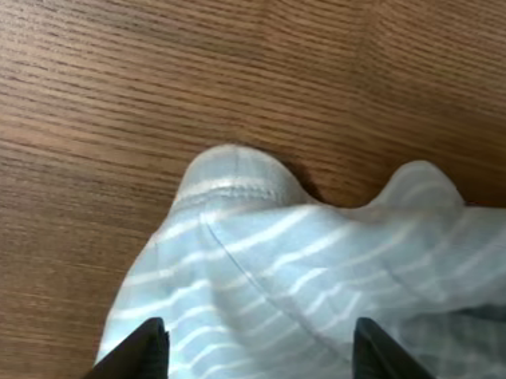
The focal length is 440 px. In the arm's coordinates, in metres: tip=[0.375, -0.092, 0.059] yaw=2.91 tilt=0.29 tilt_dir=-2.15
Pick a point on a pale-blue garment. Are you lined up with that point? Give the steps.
Pale-blue garment: pixel (265, 265)
Where the gripper would land: (245, 252)
Gap right in the image ≈ 0.007 m
Gap up in the image ≈ -0.005 m
Image right, in the arm's axes = (cos(yaw), sin(yaw)) = (cos(2.91), sin(2.91)) = (-0.973, 0.230)
Image up, in the arm's axes = (-sin(yaw), cos(yaw)) = (-0.230, -0.973)
Move = gap right · image right + gap up · image up = 0.007 · (-0.973, 0.230) + (-0.005) · (-0.230, -0.973) = (-0.006, 0.006) m
Target = tip + move = (0.375, -0.092) + (-0.006, 0.006) = (0.369, -0.086) m
Length of the move = √((-0.006)² + 0.006²) = 0.008 m
Lined up (within 0.02 m)? 0.008 < 0.02, so yes
